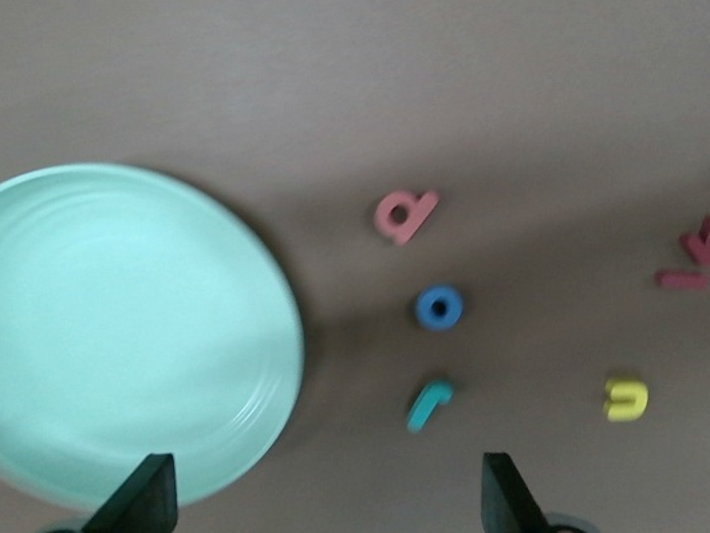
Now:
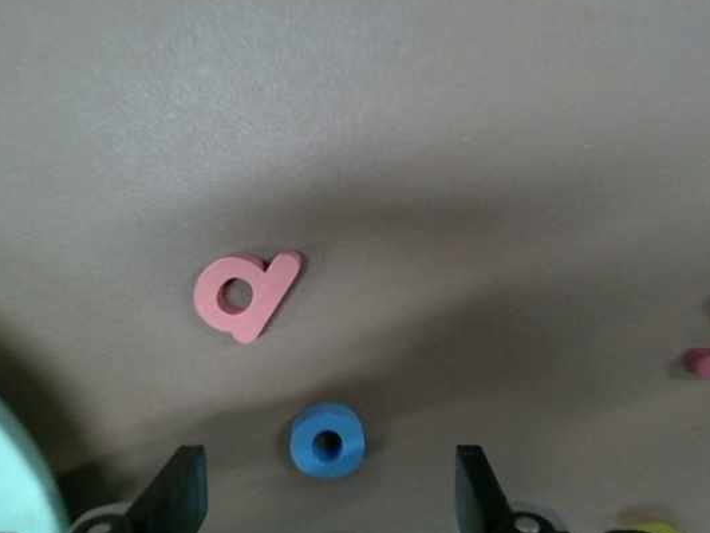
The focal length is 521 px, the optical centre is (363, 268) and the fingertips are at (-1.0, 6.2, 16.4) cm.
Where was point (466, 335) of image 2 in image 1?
[527, 249]
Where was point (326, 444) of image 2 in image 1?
[438, 309]
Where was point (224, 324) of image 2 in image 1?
[389, 232]
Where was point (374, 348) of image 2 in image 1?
[472, 253]
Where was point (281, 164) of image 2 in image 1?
[432, 140]
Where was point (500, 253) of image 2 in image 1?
[551, 202]
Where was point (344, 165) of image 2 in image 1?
[467, 143]
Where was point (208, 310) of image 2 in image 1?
[382, 222]
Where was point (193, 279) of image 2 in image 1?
[374, 204]
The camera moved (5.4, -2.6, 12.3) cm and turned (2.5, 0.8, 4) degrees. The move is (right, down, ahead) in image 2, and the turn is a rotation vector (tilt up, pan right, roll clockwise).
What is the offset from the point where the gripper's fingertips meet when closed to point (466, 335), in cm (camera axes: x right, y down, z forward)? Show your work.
Same point in image 1: (527, 249)
Lens distortion: small
Corrected for the turn = (527, 249) rotated by (-2.5, -0.8, -4) degrees = (518, 261)
Parallax in y = 261 - 335 = -74 px
Pixels from centre = 261 - 268 = -7 px
Depth = (focal length * move down - pixels from centre * move ahead) / parallax = (521 * (-2.6) - (-7) * 12.3) / (-74) = (-1354.6 - (-86.1)) / (-74) = -1268.5 / (-74) = 17.1 cm
Right of the camera = (x - centre x) * depth / focal length = (466 - 363) * 17.1 / 521 = 3.4 cm
Down from the camera = (y - centre y) * depth / focal length = (335 - 268) * 17.1 / 521 = 2.2 cm
From the fingertips = (right, down, depth) - fingertips = (3.4, 2.2, 17.1) - (-1.0, 6.2, 16.4) = (4.4, -4.0, 0.7) cm
Would closing now pinch that exact spot? no
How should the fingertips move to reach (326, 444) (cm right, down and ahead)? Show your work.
Same point in image 1: (438, 309)
Lens distortion: small
Corrected for the turn = (438, 309) rotated by (-2.5, -0.8, -4) degrees = (434, 327)
Parallax in y = 327 - 444 = -117 px
Pixels from centre = 327 - 268 = 59 px
Depth = (focal length * move down - pixels from centre * move ahead) / parallax = (521 * (-2.6) - 59 * 12.3) / (-117) = (-1354.6 - 725.7) / (-117) = -2080.3 / (-117) = 17.8 cm
Right of the camera = (x - centre x) * depth / focal length = (326 - 363) * 17.8 / 521 = -1.3 cm
Down from the camera = (y - centre y) * depth / focal length = (444 - 268) * 17.8 / 521 = 6.0 cm
From the fingertips = (right, down, depth) - fingertips = (-1.3, 6.0, 17.8) - (-1.0, 6.2, 16.4) = (-0.3, -0.2, 1.4) cm
Would closing now pinch that exact spot? maybe
